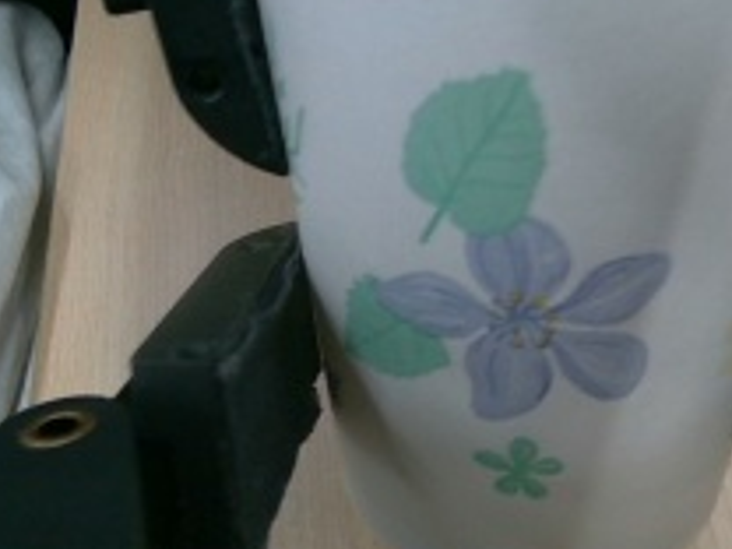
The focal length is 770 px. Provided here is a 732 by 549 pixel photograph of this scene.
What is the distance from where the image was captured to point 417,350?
0.245ft

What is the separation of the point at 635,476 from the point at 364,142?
1.83 inches

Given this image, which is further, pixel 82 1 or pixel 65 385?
pixel 82 1

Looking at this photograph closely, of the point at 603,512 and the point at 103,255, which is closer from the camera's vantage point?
the point at 603,512

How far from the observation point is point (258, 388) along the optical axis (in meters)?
0.08

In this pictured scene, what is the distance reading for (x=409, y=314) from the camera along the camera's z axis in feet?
0.24

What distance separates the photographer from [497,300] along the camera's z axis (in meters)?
0.07

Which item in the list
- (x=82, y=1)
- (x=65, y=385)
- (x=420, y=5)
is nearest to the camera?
(x=420, y=5)

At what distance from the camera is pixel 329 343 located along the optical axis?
0.09m

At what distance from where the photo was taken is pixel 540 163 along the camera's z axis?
0.191 ft

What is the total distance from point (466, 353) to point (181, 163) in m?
0.16

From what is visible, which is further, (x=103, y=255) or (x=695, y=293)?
(x=103, y=255)

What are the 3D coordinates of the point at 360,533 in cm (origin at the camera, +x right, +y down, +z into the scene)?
(0.0, 5.3, 16.1)

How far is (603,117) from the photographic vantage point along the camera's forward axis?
0.181 ft

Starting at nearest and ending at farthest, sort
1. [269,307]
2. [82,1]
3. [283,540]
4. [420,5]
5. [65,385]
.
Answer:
[420,5] < [269,307] < [283,540] < [65,385] < [82,1]

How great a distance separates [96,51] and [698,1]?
223 millimetres

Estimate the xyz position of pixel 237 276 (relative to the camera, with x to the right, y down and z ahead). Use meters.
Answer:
(-0.013, 0.000, 0.084)

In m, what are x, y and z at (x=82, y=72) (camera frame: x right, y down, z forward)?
(-0.084, -0.061, 0.239)

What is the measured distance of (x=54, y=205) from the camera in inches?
8.62

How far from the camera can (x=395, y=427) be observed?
84 mm

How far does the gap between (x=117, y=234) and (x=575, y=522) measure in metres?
0.16

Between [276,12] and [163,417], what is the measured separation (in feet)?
0.12
